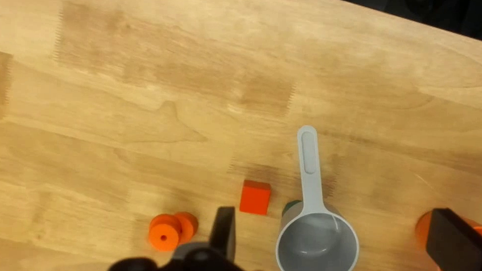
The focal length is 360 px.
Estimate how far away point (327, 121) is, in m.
0.432
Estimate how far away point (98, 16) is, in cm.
39.8
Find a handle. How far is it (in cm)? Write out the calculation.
Location: (307, 133)
Endpoints: (306, 125), (314, 212)
Span in pixels = √((314 − 306)² + (212 − 125)²) = 87 px
Actual span ≈ 8.5 cm
Depth = focal length × actual span ÷ span in pixels = 360 × 8.5 ÷ 87 = 35.2 cm
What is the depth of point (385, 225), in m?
0.468
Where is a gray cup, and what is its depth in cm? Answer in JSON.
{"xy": [318, 240], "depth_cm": 43.0}
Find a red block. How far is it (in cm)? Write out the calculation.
Location: (256, 189)
Endpoints: (252, 213), (258, 182)
Span in pixels = √((258 − 252)² + (213 − 182)²) = 32 px
Actual span ≈ 3.7 cm
Depth = focal length × actual span ÷ span in pixels = 360 × 3.7 ÷ 32 = 41.6 cm
